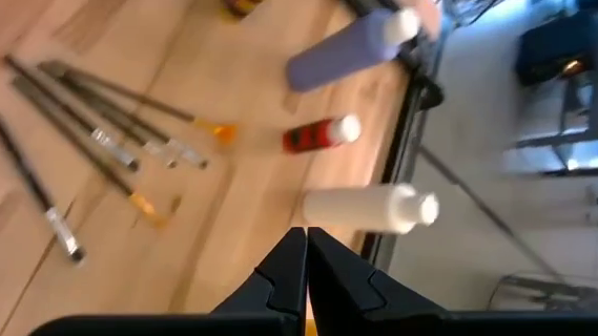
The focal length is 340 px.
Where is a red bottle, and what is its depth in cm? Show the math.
Location: (320, 134)
Opposite edges: (318, 121), (325, 148)
Apparent size = √((325 − 318)² + (148 − 121)²) = 28 px
True size ≈ 3.0 cm
Distance = focal length × true size ÷ apparent size = 340 × 3.0 ÷ 28 = 36.4 cm
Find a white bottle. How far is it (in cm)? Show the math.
Location: (372, 206)
Opposite edges: (370, 187), (370, 231)
Apparent size = 231 − 187 = 44 px
True size ≈ 4.7 cm
Distance = focal length × true size ÷ apparent size = 340 × 4.7 ÷ 44 = 36.3 cm
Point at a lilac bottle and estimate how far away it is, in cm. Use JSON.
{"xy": [351, 50], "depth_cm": 34.8}
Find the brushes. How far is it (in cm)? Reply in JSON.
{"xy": [107, 143], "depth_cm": 31.0}
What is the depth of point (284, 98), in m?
0.430
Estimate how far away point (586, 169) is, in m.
2.820
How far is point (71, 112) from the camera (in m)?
0.295
